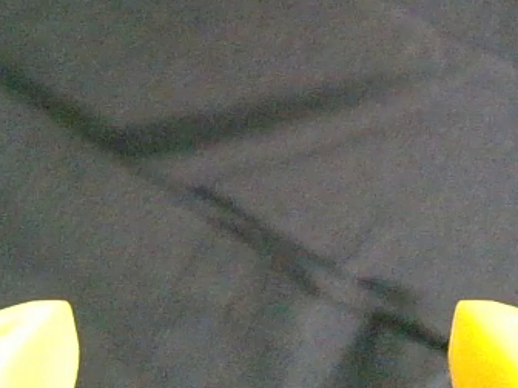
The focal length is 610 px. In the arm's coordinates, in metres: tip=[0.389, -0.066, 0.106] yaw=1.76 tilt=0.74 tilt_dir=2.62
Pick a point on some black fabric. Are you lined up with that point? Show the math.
Black fabric: pixel (241, 93)
Where the gripper would land, going straight down: (101, 258)
Offset right in the image ≈ 0.043 m
Offset up in the image ≈ 0.049 m
Image right, in the arm's axes = (cos(yaw), sin(yaw)) = (cos(1.76), sin(1.76)) = (-0.188, 0.982)
Image up, in the arm's axes = (-sin(yaw), cos(yaw)) = (-0.982, -0.188)
Move = offset right × image right + offset up × image up = 0.043 × (-0.188, 0.982) + 0.049 × (-0.982, -0.188) = (-0.056, 0.033) m
Goal = tip + move = (0.389, -0.066) + (-0.056, 0.033) = (0.333, -0.033) m
Distance to move = √((-0.056)² + 0.033²) = 0.065 m
Lined up (within 0.02 m)? 0.065 ≥ 0.02, so no
